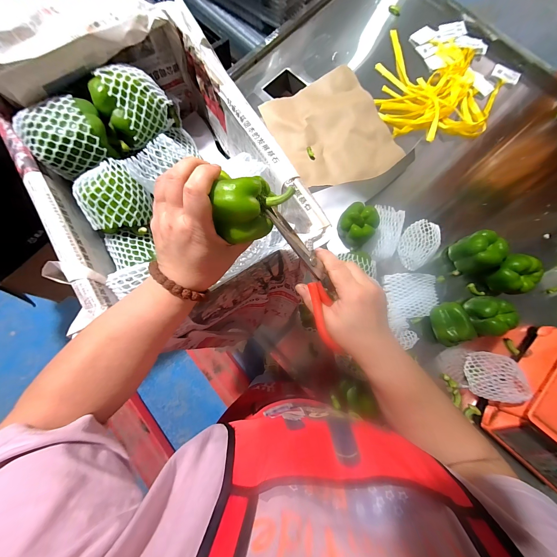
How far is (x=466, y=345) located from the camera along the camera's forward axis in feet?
2.149

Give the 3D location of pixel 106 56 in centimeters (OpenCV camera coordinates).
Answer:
(-26.9, -34.9, 37.5)

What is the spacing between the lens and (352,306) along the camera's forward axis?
0.884 feet

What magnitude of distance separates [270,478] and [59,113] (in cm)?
54.0

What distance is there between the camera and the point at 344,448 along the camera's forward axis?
24.7 cm

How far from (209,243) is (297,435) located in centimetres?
22.0

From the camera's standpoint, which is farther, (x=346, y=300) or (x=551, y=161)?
(x=551, y=161)

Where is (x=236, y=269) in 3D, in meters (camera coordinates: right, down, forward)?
(-0.060, -0.012, 0.343)

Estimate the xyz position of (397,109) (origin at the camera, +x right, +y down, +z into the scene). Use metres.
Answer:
(0.331, -0.472, 0.667)

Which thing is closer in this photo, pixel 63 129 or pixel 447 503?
pixel 447 503

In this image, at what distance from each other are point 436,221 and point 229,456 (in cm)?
140.8

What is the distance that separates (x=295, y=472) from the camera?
21.7 cm

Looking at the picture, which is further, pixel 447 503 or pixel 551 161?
pixel 551 161

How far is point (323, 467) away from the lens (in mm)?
227

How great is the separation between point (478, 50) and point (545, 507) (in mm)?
1065

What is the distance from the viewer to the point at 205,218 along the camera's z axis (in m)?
0.215

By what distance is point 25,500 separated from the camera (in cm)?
16.9

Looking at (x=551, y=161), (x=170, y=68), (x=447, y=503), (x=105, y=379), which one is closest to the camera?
(x=447, y=503)

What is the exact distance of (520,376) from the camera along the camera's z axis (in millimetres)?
469

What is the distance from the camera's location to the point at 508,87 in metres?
0.742

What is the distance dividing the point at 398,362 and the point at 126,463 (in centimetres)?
31.5

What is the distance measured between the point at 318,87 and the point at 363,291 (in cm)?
69.6

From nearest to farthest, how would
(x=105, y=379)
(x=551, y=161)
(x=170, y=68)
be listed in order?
(x=105, y=379), (x=170, y=68), (x=551, y=161)
